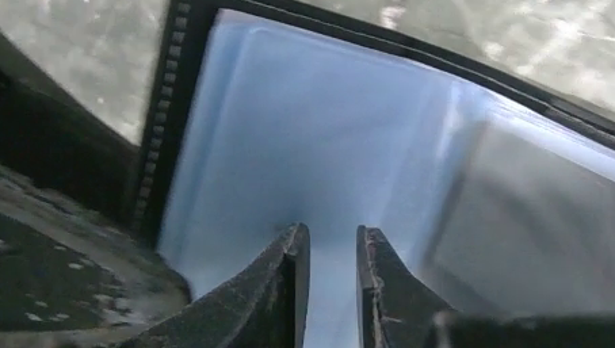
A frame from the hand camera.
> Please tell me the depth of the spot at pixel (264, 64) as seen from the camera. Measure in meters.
Maybe 0.131m.
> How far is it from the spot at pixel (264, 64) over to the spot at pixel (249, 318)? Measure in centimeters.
Best guess: 6.4cm.
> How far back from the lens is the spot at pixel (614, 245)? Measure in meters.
The spot at pixel (614, 245) sits about 0.127m away.
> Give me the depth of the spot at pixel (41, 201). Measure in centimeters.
It's 11.7cm away.
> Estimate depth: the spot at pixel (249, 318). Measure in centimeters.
Looks like 8.6cm.
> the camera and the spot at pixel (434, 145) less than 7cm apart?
no
